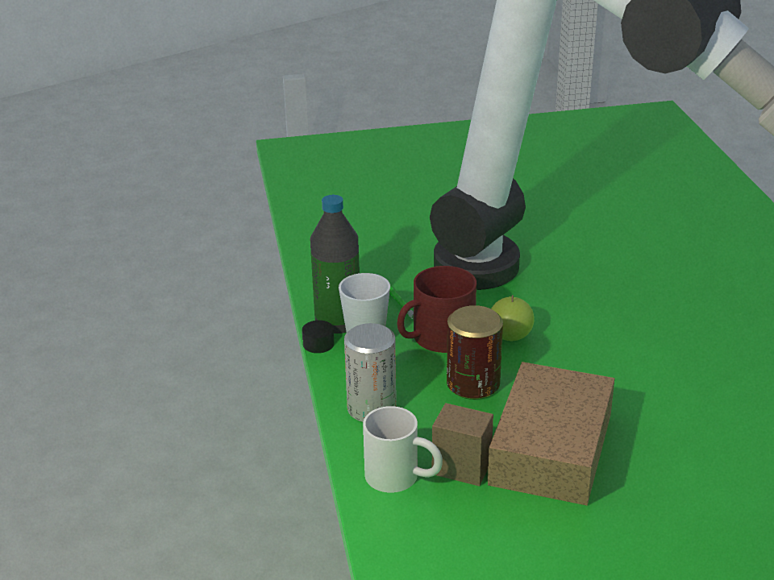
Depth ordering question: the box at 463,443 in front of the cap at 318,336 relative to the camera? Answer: Yep
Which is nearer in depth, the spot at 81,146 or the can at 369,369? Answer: The can at 369,369
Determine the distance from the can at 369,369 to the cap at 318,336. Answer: 0.20 m
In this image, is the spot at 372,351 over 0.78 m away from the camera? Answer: Yep
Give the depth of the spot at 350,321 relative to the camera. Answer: 1.65 m
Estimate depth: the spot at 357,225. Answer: 2.00 m
